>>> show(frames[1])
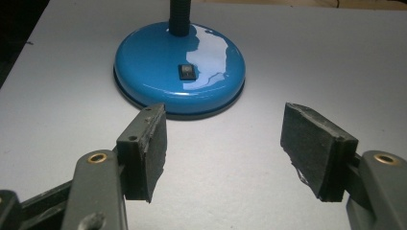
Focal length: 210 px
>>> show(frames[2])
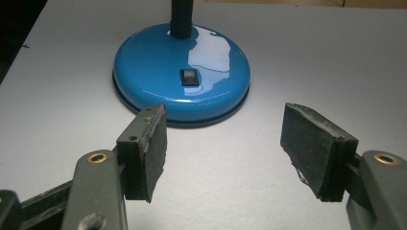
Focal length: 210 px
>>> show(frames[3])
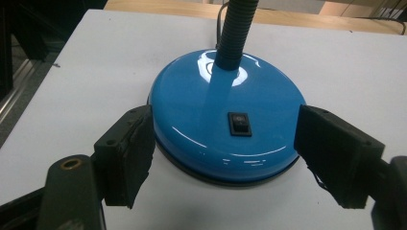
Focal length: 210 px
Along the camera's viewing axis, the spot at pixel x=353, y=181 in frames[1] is 6.5 cm out.
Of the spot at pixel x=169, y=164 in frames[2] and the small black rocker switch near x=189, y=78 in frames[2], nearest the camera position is the spot at pixel x=169, y=164 in frames[2].
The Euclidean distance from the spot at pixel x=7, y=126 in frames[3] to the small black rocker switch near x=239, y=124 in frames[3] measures 116.3 cm.
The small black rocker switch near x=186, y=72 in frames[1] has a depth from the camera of 19.7 cm.
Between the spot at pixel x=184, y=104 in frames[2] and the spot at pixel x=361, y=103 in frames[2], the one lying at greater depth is the spot at pixel x=361, y=103 in frames[2].
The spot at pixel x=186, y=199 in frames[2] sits 14.5 cm from the camera.
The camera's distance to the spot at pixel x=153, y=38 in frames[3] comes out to 25.7 cm.
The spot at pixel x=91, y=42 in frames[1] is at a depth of 24.9 cm.
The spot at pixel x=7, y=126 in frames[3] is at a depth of 90.5 cm.
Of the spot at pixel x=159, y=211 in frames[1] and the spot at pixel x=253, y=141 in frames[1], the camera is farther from the spot at pixel x=253, y=141 in frames[1].
